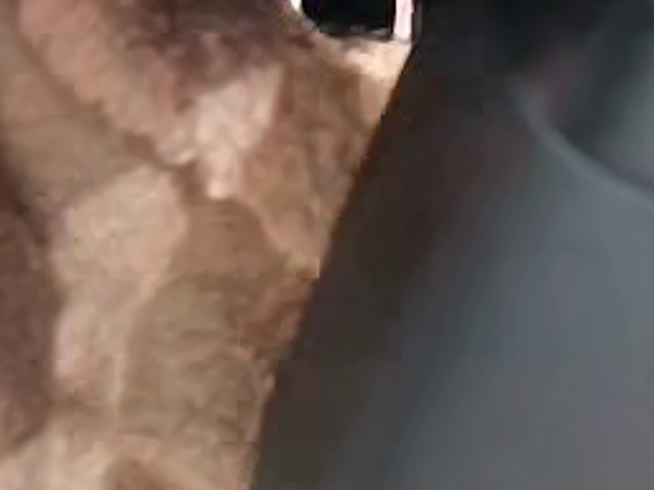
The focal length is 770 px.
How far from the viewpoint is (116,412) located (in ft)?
0.277

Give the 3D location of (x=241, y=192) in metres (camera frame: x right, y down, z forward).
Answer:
(-0.009, -0.005, 0.078)

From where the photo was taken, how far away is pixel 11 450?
9.0cm

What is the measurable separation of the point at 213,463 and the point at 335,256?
0.029m

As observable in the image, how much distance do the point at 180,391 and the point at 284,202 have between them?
0.074ft

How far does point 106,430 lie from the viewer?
0.281 feet

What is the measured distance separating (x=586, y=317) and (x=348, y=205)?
21 millimetres

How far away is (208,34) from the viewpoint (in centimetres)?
7.5

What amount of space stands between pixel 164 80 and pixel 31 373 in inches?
1.52

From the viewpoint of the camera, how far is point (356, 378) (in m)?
0.061

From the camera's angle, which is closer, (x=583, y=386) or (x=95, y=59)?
(x=583, y=386)

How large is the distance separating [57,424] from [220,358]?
0.080ft

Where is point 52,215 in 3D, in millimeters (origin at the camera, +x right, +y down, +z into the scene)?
(-30, -3, 82)

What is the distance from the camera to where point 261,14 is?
0.250ft

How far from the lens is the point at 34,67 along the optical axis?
7.9 centimetres

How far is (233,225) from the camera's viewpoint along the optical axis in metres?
0.078

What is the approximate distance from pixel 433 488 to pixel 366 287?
0.051 feet

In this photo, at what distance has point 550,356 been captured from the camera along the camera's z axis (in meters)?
0.055

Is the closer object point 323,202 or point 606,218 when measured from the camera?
point 606,218

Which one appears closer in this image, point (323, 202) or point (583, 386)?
point (583, 386)

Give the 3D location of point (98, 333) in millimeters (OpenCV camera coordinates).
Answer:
(-25, 10, 85)
